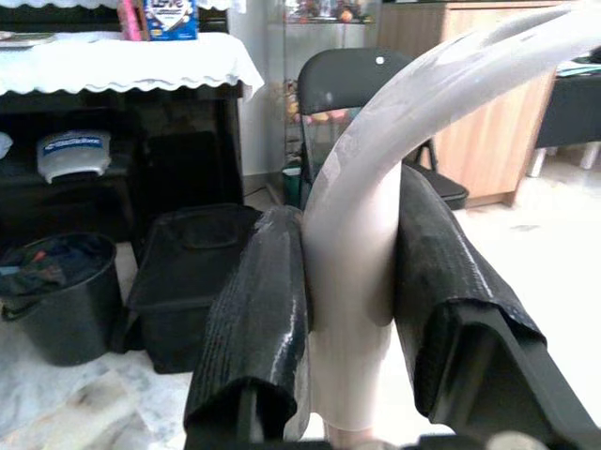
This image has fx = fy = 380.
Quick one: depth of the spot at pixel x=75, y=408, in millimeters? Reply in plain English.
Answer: Looking through the camera, the spot at pixel x=75, y=408 is about 935 millimeters away.
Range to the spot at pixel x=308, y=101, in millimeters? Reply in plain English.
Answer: The spot at pixel x=308, y=101 appears at a camera distance of 1142 millimeters.
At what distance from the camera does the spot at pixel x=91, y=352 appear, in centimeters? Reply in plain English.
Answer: The spot at pixel x=91, y=352 is at a depth of 103.4 centimeters.
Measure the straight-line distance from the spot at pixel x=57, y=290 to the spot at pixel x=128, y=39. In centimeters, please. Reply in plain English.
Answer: From the spot at pixel x=57, y=290 to the spot at pixel x=128, y=39 it is 69.7 centimeters.
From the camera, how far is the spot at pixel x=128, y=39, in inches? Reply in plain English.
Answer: The spot at pixel x=128, y=39 is at a depth of 41.2 inches.
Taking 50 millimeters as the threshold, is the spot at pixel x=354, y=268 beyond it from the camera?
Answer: yes
